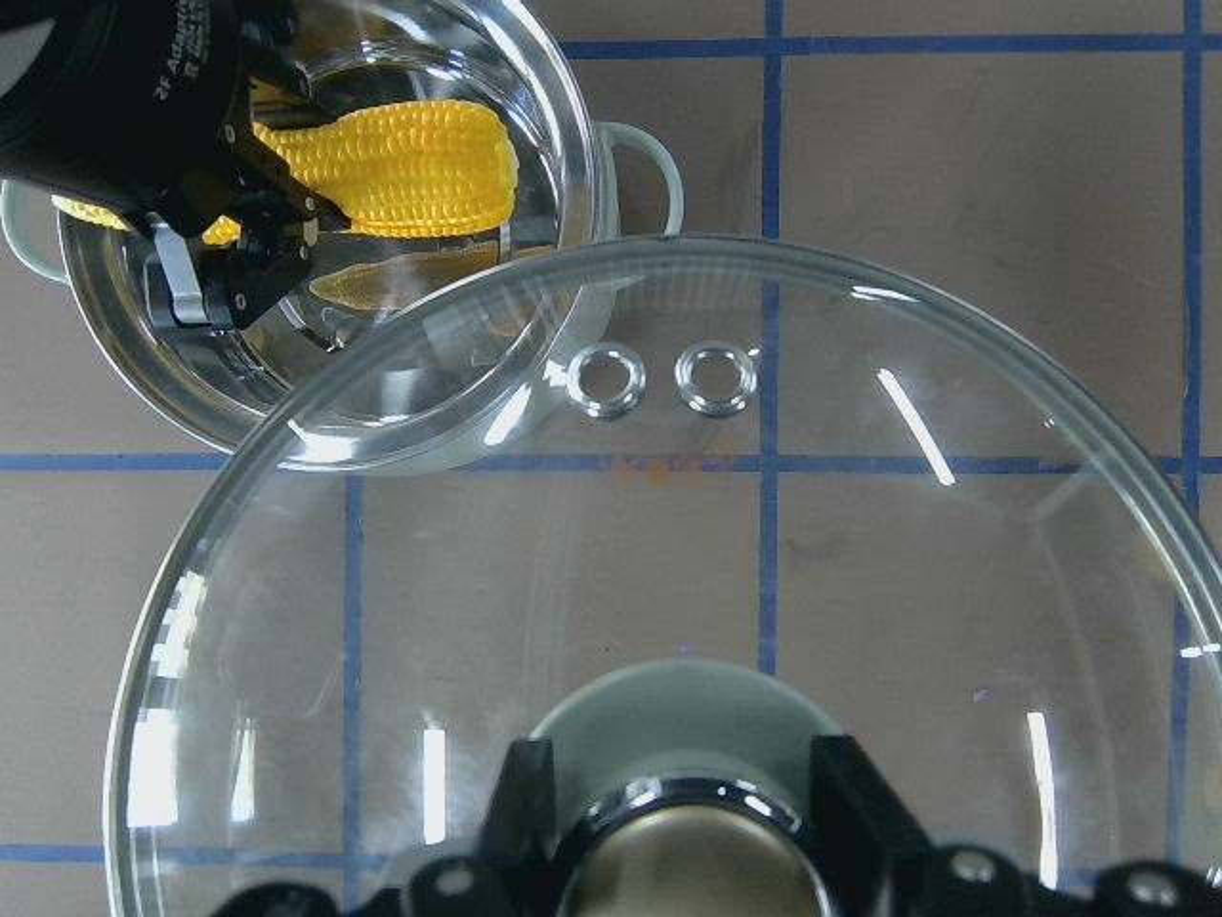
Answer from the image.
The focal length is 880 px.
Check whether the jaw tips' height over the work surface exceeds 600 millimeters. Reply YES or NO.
NO.
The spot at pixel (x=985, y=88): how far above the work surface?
About 0 millimeters.
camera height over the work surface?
About 511 millimeters.
